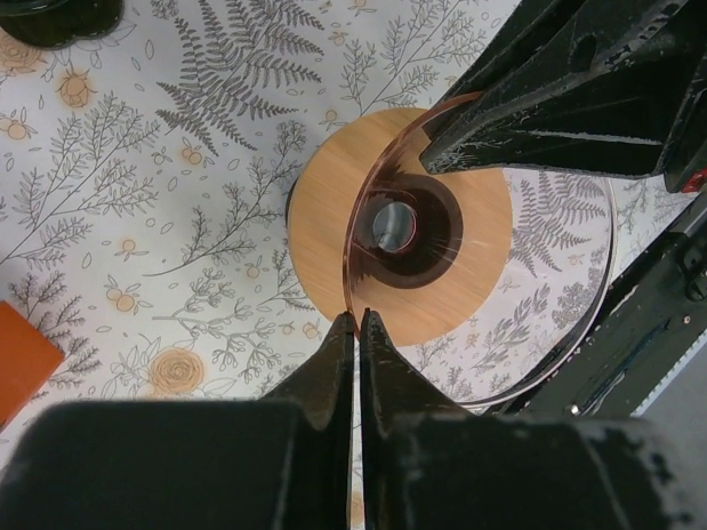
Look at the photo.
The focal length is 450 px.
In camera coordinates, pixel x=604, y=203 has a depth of 42.8 centimeters.
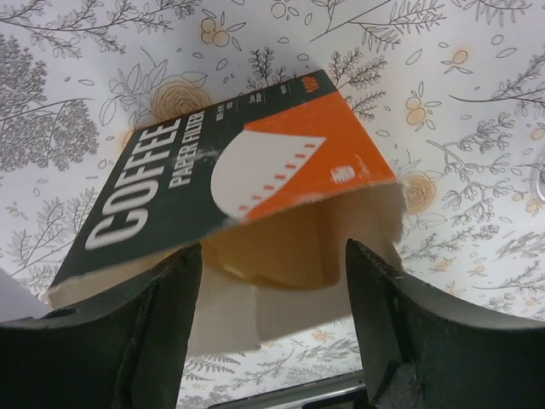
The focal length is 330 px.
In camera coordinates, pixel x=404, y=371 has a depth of 8.1 centimeters.
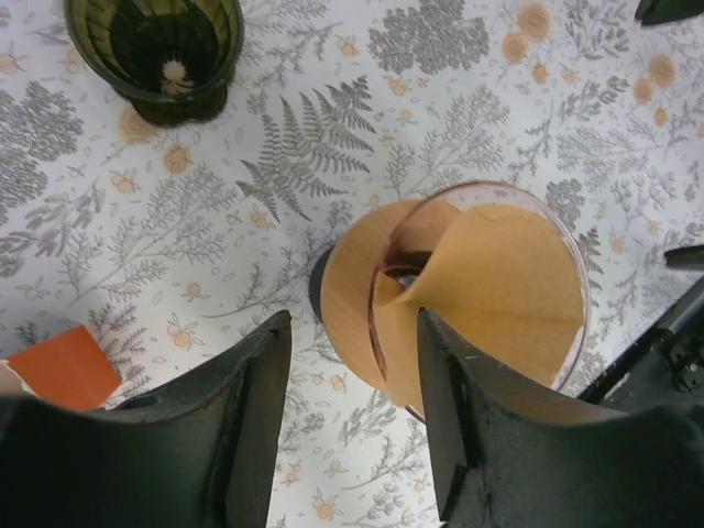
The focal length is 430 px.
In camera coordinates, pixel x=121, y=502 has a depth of 4.9 centimeters.
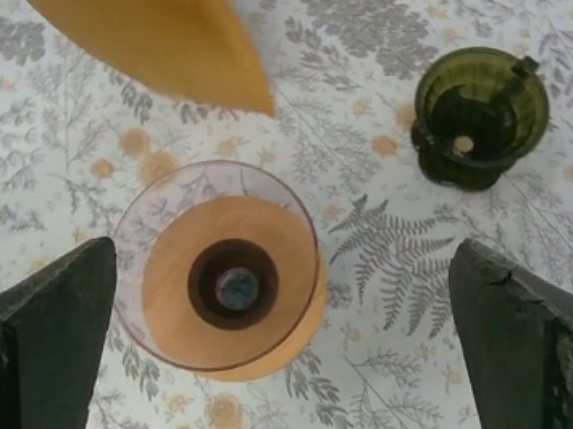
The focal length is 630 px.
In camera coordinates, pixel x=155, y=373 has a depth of 54.0 centimeters.
